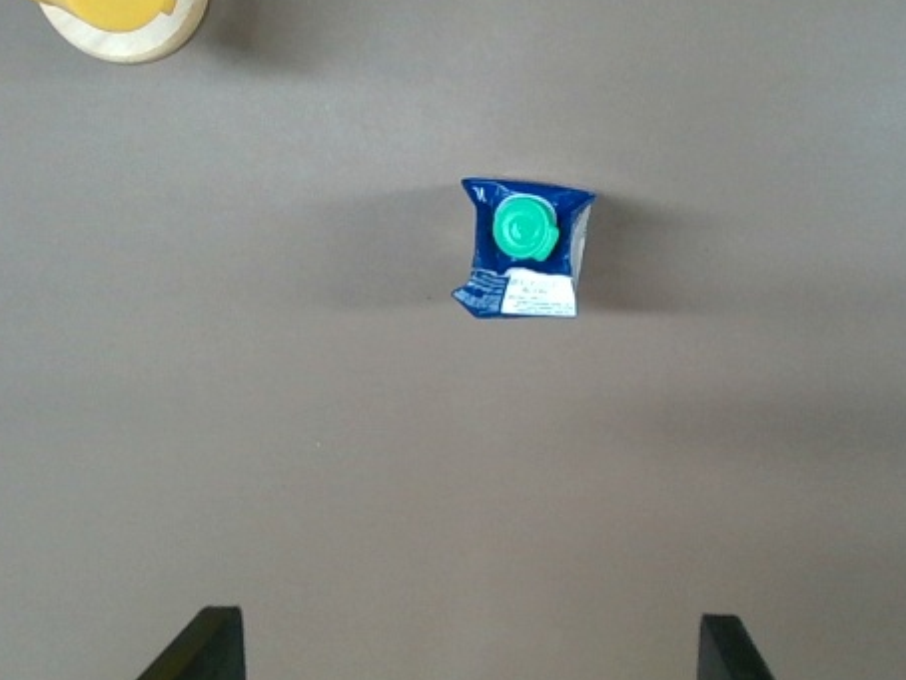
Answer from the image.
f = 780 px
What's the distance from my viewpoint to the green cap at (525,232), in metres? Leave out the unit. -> 0.390
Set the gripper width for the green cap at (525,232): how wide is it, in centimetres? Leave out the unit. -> 3.2
